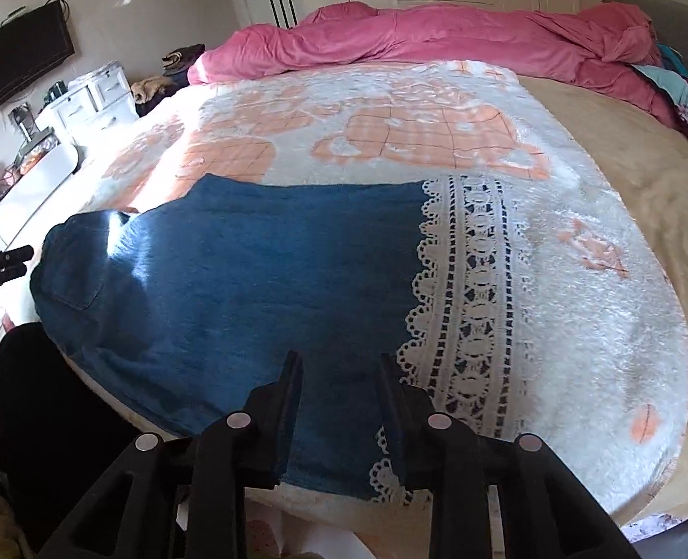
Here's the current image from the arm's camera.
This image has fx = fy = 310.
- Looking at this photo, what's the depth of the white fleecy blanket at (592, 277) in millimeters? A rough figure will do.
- 155 millimetres
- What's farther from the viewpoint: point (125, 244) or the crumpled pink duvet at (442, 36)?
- The crumpled pink duvet at (442, 36)
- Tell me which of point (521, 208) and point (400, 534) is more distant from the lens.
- Point (521, 208)
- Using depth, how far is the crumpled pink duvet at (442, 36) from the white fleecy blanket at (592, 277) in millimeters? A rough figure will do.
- 775 millimetres
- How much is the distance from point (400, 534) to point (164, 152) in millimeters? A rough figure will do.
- 610 millimetres
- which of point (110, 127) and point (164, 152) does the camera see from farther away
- Point (110, 127)
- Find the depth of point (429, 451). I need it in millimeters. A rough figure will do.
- 70 millimetres
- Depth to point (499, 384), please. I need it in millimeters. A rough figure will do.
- 124 millimetres
